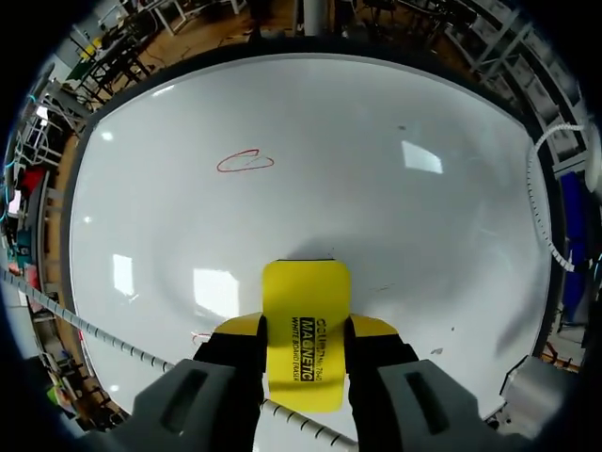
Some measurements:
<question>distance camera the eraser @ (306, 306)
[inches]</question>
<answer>3.8 inches</answer>
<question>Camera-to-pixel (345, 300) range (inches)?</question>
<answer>3.8 inches</answer>
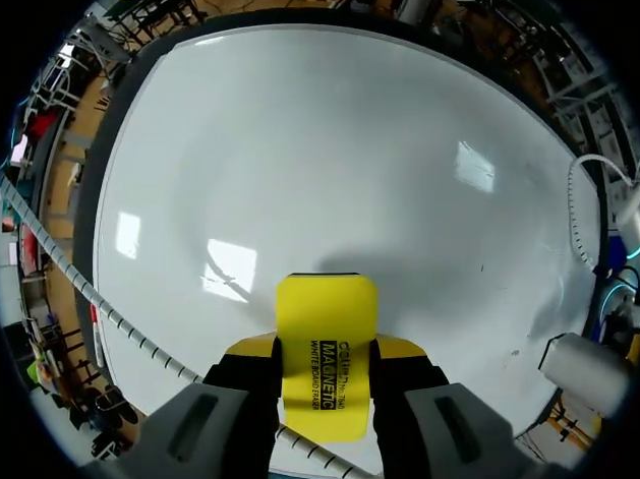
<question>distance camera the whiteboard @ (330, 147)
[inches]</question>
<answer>6.2 inches</answer>
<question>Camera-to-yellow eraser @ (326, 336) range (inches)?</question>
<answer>3.7 inches</answer>
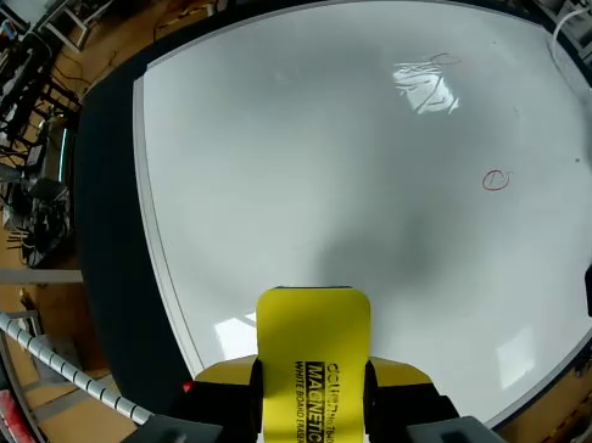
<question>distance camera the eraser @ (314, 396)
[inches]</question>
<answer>3.3 inches</answer>
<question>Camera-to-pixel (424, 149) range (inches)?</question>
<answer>8.4 inches</answer>
